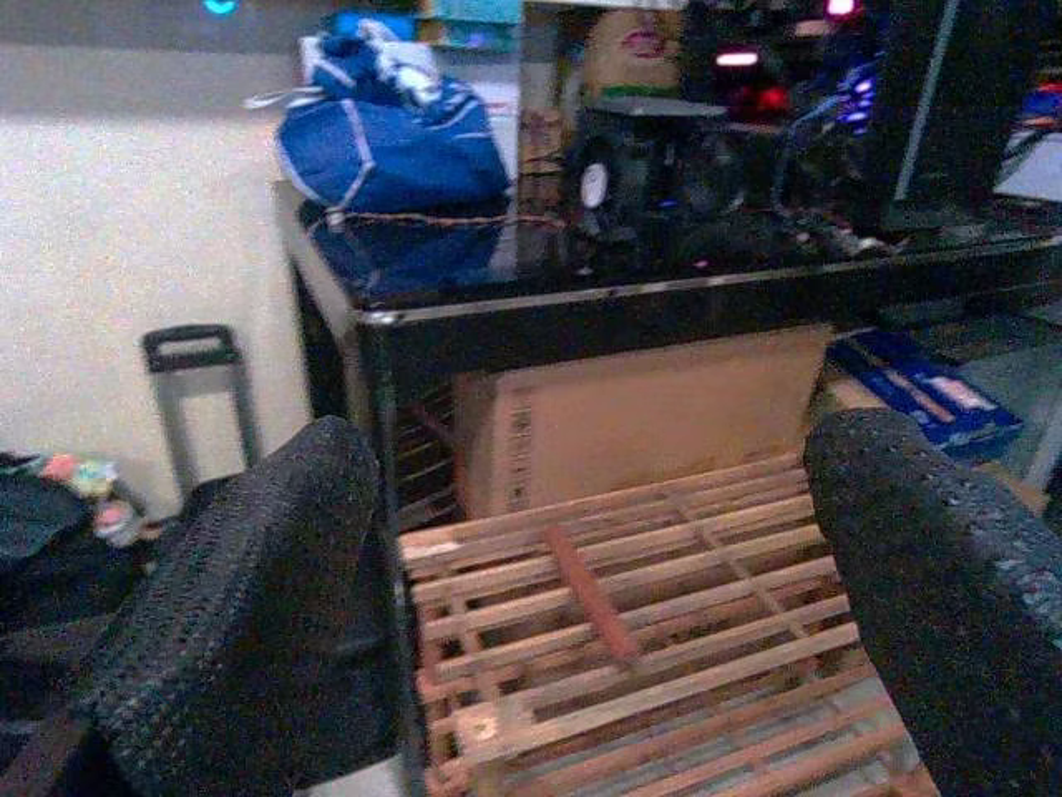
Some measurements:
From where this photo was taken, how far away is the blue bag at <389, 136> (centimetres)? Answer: The camera is 87.4 centimetres from the blue bag at <389, 136>.
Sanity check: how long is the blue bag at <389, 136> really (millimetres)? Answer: Looks like 302 millimetres.
